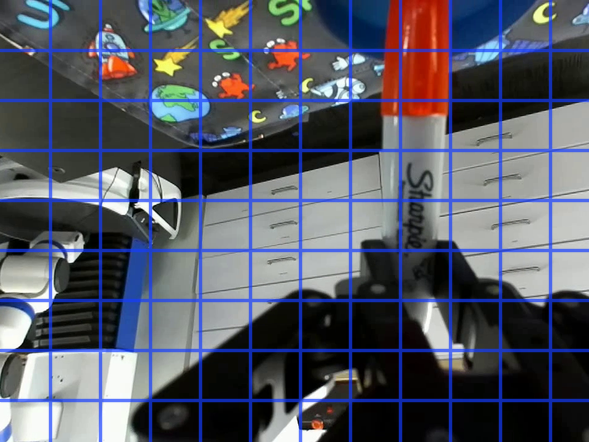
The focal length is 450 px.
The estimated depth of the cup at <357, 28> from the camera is seventeen centimetres.
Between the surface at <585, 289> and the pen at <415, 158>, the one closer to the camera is the pen at <415, 158>.
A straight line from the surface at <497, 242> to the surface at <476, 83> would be fifty-four centimetres long.
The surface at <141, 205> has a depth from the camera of one hundred seventy-seven centimetres.
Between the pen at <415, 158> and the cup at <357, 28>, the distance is six centimetres.
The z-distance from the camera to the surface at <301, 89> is thirty-one centimetres.
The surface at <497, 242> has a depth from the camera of one hundred forty-five centimetres.
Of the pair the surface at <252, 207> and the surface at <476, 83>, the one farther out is the surface at <252, 207>.
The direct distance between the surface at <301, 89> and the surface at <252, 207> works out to one hundred eighty centimetres.
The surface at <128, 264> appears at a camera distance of one hundred ninety-five centimetres.
